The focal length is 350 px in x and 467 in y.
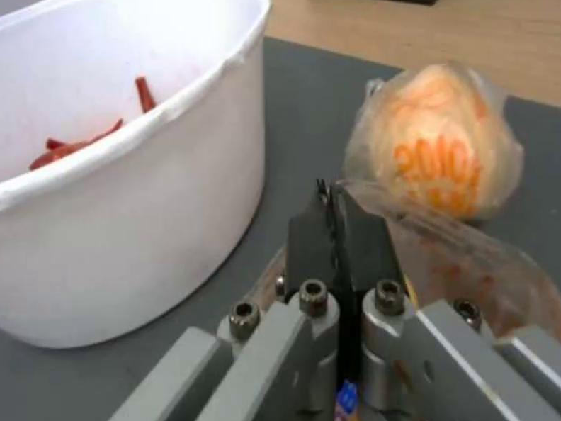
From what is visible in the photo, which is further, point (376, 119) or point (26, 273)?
point (376, 119)

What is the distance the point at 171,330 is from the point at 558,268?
0.20m

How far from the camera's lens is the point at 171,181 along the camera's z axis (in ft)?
0.50

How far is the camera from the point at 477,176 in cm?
16.3

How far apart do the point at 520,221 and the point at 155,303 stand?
0.20 m

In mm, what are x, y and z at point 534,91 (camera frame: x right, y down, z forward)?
(208, -73, 268)

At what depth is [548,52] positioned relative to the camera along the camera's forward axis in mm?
299

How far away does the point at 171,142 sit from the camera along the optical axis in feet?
0.47

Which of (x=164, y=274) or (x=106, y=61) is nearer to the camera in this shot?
(x=164, y=274)

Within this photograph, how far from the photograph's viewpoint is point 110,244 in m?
0.15

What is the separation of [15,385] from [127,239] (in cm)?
10.1

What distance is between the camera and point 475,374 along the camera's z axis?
63mm

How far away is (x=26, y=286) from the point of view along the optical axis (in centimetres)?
14.9

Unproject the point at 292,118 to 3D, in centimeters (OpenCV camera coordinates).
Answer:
(1.1, -5.9, 29.3)

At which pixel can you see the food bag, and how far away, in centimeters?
(440,143), 16.4 centimeters

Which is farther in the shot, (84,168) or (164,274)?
(164,274)

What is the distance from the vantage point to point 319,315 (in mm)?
91

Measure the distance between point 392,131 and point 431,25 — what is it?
255mm
